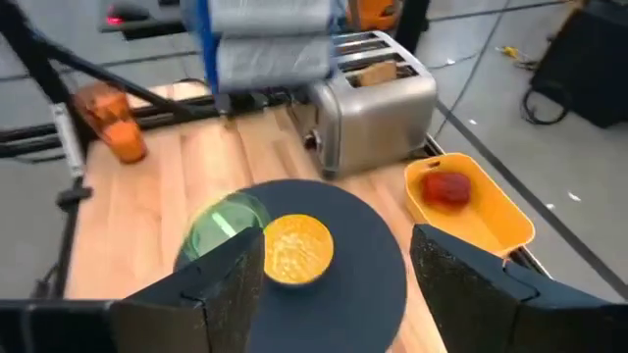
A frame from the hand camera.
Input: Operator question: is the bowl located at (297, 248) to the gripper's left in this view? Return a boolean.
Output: True
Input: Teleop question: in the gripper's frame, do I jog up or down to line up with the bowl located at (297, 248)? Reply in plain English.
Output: You'd move down.
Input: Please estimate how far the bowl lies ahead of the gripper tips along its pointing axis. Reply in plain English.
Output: Still 33.8 centimeters.
